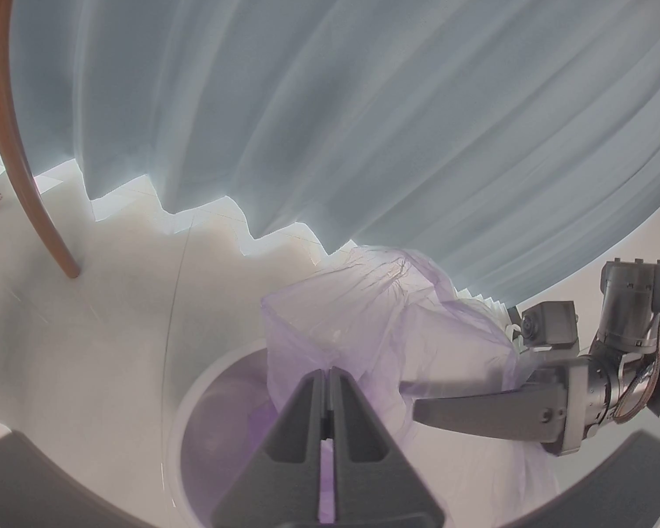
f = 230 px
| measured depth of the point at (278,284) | 0.538 m. |
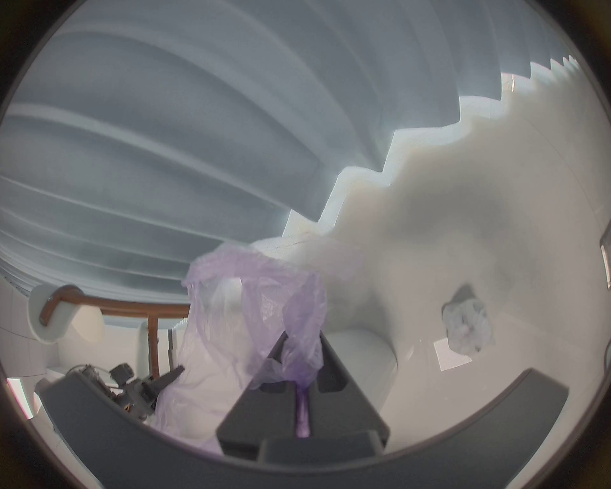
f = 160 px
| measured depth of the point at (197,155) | 0.222 m. |
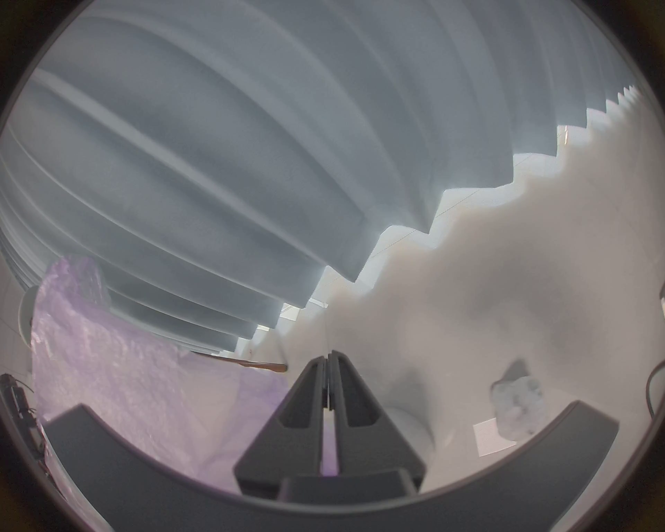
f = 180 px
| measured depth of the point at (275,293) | 0.474 m. |
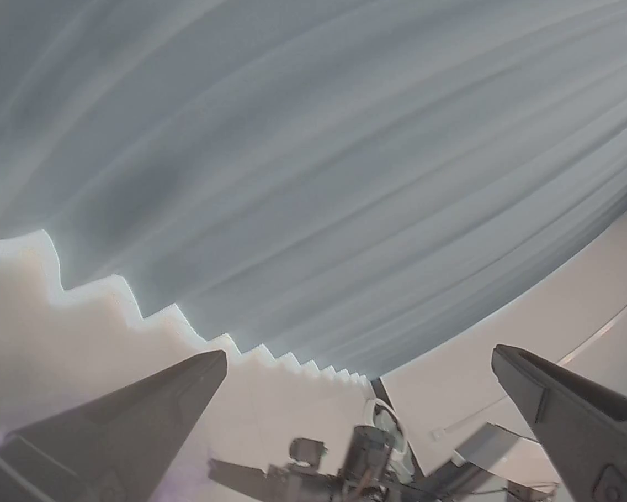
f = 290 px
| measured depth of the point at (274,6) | 0.284 m. |
